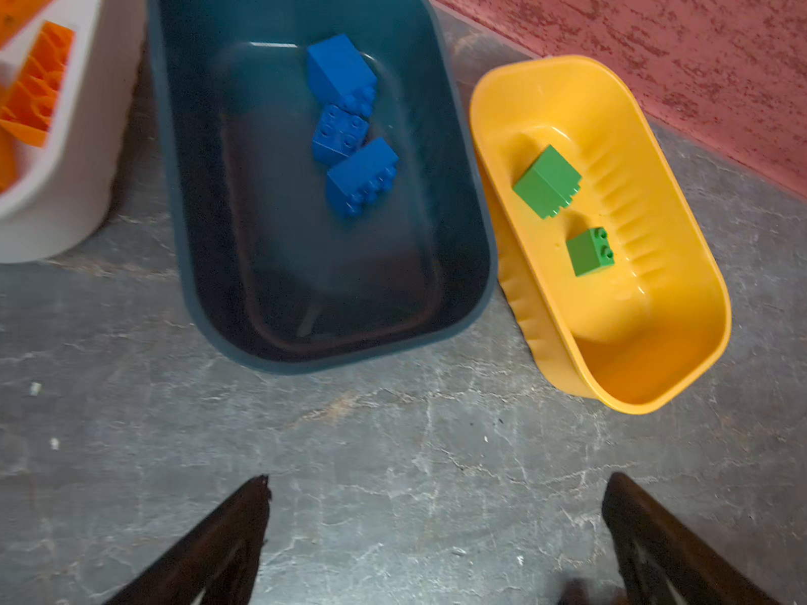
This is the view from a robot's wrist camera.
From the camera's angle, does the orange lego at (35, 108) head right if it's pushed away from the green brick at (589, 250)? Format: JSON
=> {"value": "no"}
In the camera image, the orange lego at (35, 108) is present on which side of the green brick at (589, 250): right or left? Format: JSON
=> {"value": "left"}
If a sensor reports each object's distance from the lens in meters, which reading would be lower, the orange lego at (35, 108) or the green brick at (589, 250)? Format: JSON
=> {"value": "the orange lego"}
